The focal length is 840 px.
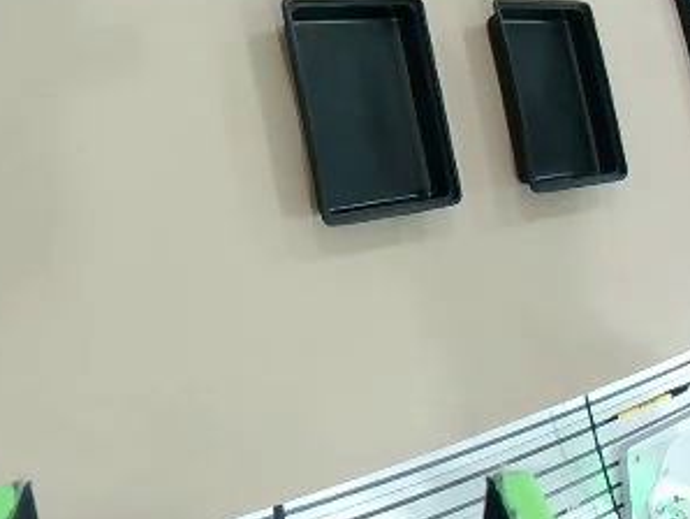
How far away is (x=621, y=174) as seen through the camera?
2.708ft

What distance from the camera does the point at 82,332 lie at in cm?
57.5

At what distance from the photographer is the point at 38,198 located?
22.22 inches

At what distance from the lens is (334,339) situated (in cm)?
67.8

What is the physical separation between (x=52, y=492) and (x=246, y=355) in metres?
0.181

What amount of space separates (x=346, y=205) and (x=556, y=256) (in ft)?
0.803

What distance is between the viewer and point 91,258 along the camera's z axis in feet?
1.909

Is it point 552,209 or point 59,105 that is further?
point 552,209

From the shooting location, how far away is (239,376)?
63.4 cm

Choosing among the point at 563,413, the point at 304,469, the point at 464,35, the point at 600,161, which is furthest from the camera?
the point at 563,413

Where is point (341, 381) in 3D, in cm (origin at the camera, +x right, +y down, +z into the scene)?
(-0.2, 9.9, 67.9)

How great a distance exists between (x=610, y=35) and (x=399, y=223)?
37.4 centimetres

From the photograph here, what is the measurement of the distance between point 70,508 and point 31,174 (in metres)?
0.242

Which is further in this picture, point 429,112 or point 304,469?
point 429,112

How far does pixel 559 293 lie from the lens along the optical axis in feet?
2.659

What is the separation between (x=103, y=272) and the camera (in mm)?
585

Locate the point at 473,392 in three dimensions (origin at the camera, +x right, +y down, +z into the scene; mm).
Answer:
(117, 120, 747)

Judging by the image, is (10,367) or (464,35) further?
(464,35)

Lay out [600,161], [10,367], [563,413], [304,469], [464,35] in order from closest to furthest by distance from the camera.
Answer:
1. [10,367]
2. [304,469]
3. [464,35]
4. [600,161]
5. [563,413]

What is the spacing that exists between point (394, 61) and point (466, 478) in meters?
0.459

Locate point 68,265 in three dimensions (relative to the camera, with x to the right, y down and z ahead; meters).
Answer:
(-0.196, 0.005, 0.573)

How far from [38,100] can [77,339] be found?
17.5 cm

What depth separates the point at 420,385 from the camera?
2.355 feet
